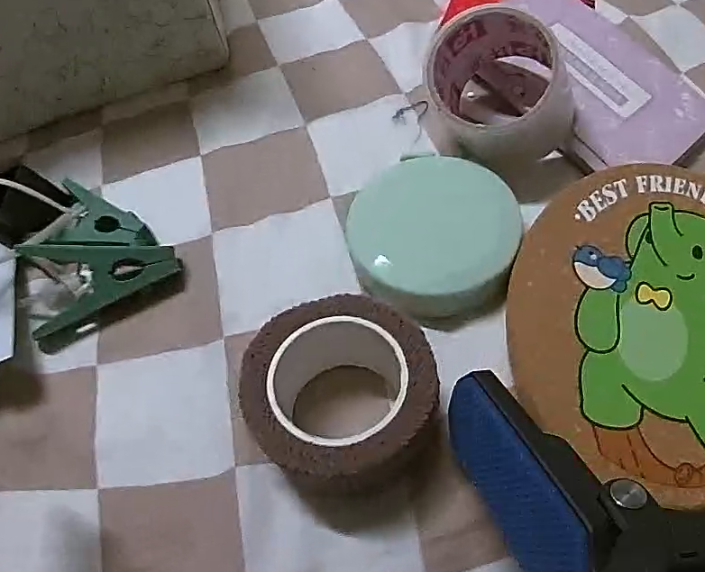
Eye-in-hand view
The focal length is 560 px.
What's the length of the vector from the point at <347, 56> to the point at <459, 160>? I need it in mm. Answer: 80 mm
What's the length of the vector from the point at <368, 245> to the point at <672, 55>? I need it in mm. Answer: 160 mm
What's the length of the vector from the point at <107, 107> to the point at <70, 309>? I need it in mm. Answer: 107 mm
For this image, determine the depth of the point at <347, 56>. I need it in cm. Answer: 20.8 cm
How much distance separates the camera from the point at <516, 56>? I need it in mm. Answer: 176 mm
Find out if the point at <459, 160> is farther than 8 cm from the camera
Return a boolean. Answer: true
